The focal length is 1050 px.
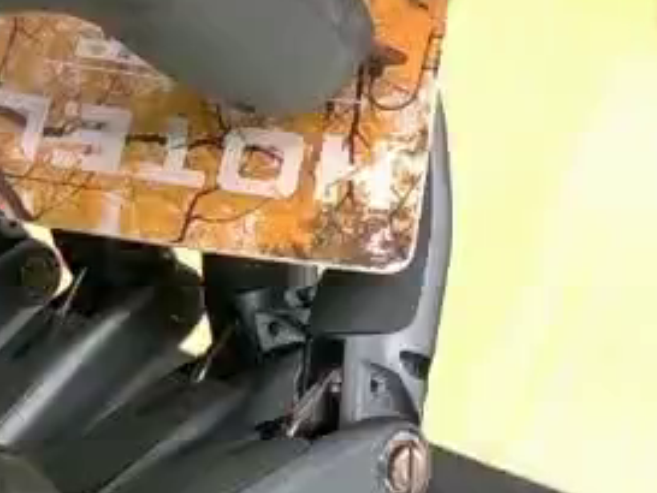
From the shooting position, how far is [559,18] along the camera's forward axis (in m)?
0.44

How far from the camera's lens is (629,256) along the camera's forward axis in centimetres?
49.3

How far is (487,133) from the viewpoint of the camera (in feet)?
1.40

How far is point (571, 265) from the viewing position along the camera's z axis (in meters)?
0.47

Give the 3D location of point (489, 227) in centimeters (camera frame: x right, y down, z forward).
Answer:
(6.8, -0.8, 43.7)

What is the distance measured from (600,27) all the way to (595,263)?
0.352 ft

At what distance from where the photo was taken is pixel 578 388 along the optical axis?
1.601 feet

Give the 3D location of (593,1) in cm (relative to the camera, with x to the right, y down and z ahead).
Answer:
(11.6, -10.8, 45.2)

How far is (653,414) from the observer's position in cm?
52.3

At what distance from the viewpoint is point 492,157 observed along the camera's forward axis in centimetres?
43.1

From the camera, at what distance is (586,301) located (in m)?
0.48

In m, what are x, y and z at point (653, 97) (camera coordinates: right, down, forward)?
(0.152, -0.070, 0.484)

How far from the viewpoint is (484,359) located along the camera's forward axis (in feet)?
1.47
